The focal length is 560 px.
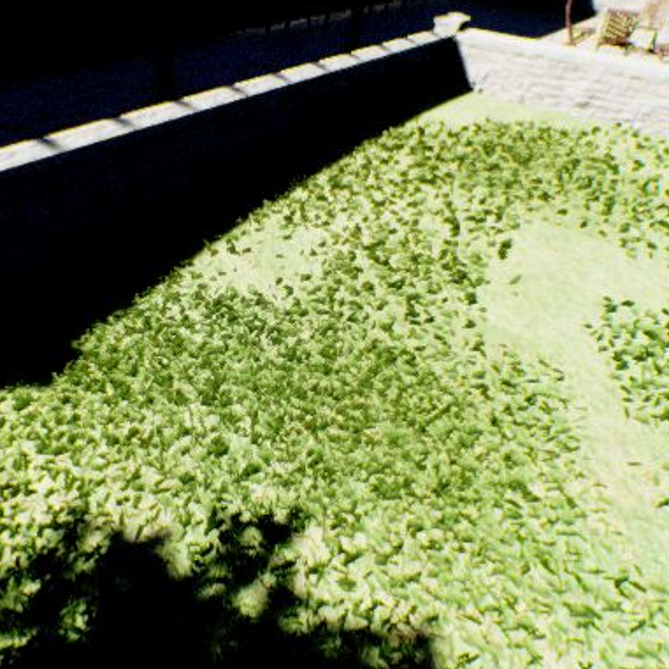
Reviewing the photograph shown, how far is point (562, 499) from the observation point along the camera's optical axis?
391 centimetres

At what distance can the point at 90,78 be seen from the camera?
8.67m

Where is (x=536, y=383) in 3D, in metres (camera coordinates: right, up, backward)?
(1.54, -0.38, -4.75)

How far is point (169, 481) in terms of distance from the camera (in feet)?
12.5

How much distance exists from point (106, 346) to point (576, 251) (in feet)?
15.7

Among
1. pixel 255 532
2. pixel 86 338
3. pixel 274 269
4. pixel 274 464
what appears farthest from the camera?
pixel 274 269

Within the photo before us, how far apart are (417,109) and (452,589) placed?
24.9ft

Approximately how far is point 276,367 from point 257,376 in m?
0.19

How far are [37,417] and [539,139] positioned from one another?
7.53 m

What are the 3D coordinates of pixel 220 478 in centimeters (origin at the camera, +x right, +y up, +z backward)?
(-81, -100, -387)

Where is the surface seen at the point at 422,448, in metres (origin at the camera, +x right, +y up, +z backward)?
(0.59, -0.80, -4.15)

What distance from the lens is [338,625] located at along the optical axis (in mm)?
3300

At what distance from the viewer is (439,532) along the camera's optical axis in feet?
12.3

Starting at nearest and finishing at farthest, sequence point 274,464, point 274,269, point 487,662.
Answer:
point 487,662
point 274,464
point 274,269

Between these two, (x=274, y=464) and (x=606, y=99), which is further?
(x=606, y=99)

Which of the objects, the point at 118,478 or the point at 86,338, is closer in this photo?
the point at 118,478

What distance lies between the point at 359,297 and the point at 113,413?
8.02 ft

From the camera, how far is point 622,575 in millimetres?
3678

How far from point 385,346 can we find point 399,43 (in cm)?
601

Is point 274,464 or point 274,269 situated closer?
point 274,464

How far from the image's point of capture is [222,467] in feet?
12.7

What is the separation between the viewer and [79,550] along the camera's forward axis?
3385mm

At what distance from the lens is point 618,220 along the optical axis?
679 centimetres
